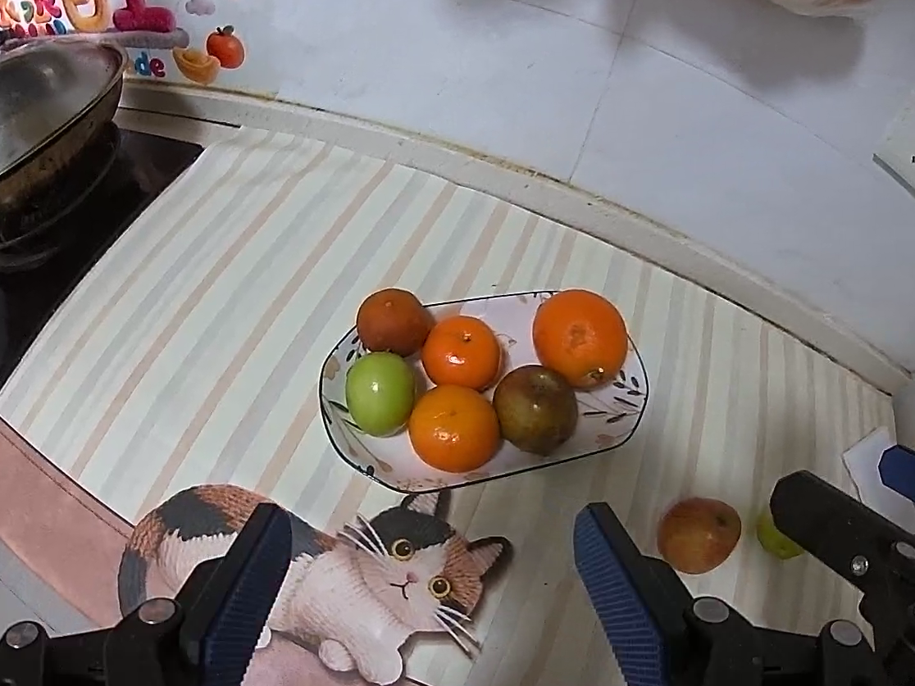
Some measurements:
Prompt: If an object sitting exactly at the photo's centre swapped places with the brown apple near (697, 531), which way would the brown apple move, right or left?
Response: Left.

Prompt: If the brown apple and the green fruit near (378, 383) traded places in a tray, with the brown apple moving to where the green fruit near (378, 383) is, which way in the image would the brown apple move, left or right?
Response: Left.

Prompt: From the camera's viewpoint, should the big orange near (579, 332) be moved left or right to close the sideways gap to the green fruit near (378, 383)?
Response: Left.

